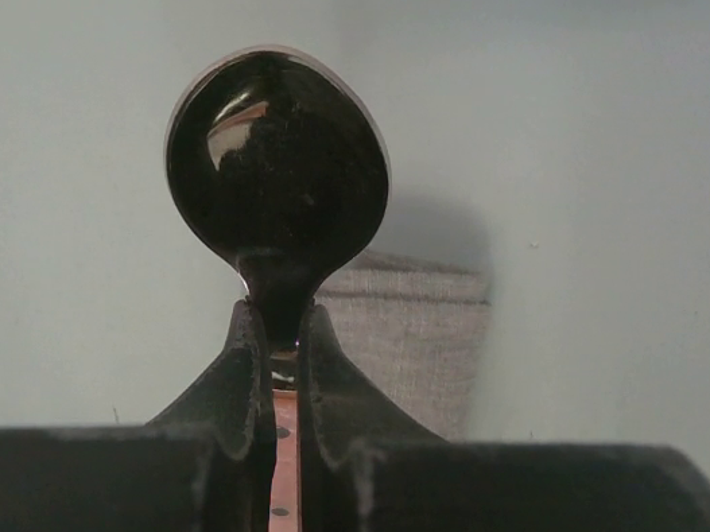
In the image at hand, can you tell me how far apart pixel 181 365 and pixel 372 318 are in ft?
0.332

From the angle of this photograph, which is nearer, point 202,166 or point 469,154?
point 202,166

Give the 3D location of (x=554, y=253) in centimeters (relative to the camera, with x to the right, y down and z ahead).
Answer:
(7.4, -0.5, 22.7)

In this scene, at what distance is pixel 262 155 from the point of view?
0.114m

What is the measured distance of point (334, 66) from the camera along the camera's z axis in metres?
0.236

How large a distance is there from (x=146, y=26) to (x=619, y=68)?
0.640 feet

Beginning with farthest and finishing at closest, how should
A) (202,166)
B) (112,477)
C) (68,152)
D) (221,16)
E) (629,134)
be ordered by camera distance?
(68,152) → (221,16) → (629,134) → (202,166) → (112,477)

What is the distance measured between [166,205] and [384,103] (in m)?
0.107

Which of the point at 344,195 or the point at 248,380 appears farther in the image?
the point at 344,195

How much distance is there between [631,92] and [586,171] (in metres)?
0.031

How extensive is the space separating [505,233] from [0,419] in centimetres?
26.7

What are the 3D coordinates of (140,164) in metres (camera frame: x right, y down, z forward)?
(-0.099, -0.046, 0.257)

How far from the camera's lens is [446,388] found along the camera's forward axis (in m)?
0.219

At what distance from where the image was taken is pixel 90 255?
0.267 m

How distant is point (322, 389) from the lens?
0.297 feet

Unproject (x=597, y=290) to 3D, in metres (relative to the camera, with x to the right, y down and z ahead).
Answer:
(0.089, 0.009, 0.226)

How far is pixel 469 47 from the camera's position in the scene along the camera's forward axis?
0.738 ft

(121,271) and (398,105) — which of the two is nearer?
(398,105)

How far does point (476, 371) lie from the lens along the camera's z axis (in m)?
0.238

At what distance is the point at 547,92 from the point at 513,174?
0.032 meters

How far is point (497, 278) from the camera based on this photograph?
233 mm

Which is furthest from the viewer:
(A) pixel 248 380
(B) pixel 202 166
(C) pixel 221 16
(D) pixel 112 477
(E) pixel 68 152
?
(E) pixel 68 152

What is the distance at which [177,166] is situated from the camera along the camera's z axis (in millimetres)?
114
